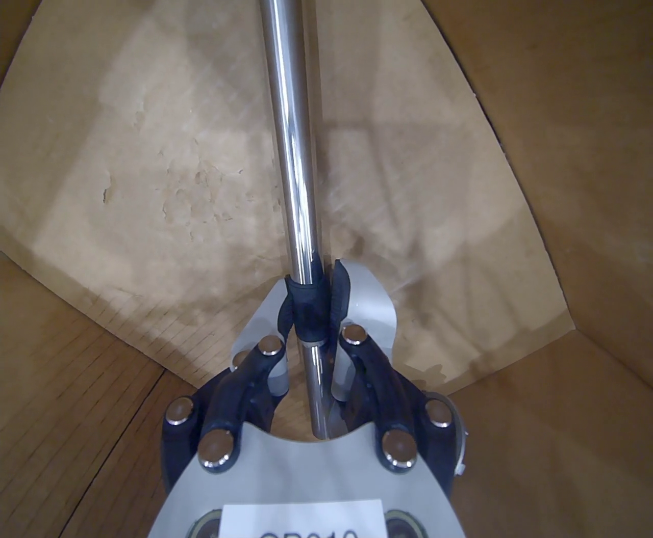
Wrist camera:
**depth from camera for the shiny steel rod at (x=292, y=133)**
Approx. 8.4 centimeters.

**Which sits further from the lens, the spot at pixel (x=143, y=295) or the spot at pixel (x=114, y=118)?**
The spot at pixel (x=143, y=295).

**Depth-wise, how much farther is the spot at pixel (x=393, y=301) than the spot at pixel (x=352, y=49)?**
Approx. 5.1 centimeters.

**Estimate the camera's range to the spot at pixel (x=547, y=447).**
Approx. 11.0 centimeters.

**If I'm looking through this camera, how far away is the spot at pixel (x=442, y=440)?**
Approx. 6.1 centimeters.

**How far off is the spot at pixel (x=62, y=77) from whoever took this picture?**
Approx. 9.2 centimeters.

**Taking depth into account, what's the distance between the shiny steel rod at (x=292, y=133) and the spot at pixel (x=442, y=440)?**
Approx. 10.2 centimeters.

